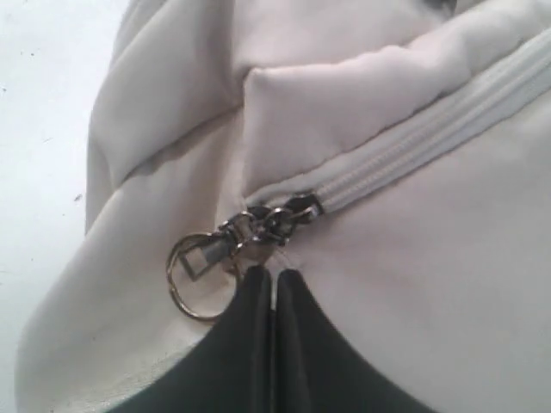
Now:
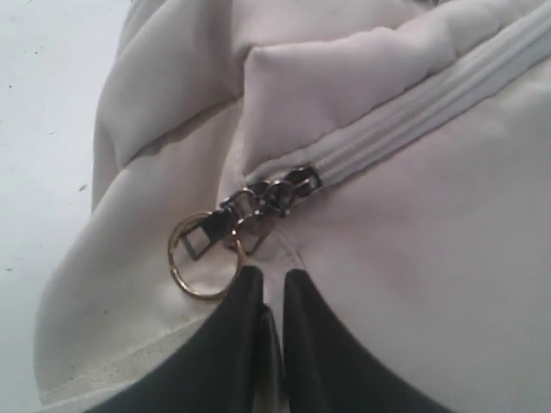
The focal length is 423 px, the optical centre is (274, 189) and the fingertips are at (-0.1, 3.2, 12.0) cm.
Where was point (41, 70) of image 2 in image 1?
[38, 72]
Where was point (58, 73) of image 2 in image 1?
[55, 76]
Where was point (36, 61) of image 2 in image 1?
[32, 63]
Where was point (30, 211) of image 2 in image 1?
[23, 220]
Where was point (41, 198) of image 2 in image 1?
[35, 206]
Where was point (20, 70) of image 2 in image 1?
[16, 72]
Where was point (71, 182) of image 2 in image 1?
[66, 192]
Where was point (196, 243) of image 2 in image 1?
[194, 264]
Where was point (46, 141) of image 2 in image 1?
[42, 147]
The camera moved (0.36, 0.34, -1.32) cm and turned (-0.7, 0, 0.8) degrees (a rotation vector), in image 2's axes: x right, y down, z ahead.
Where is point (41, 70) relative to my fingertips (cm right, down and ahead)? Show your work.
Match in image 1: (38, 72)
Lens distortion: small
Without the rotation = (38, 72) rotated by (0.7, 0, -0.8) degrees = (36, 70)
Parallax in x = 36 - 41 = -5 px, too small to triangulate
Depth ≈ 28.5 cm
Right of the camera ≈ -15.5 cm
Down from the camera ≈ -7.9 cm
Offset = (right, down, depth) - fingertips = (-15.5, -7.9, 28.5) - (-0.1, 3.2, 12.0) = (-15.4, -11.1, 16.5) cm
Would closing now pinch that exact spot? no
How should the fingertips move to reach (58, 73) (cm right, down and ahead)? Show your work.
Match in image 1: (55, 76)
Lens distortion: small
Without the rotation = (55, 76) rotated by (0.7, 0, -0.8) degrees = (53, 74)
Parallax in x = 53 - 58 = -5 px, too small to triangulate
Depth ≈ 28.6 cm
Right of the camera ≈ -14.4 cm
Down from the camera ≈ -7.7 cm
Offset = (right, down, depth) - fingertips = (-14.4, -7.7, 28.6) - (-0.1, 3.2, 12.0) = (-14.3, -10.9, 16.6) cm
Would closing now pinch that exact spot? no
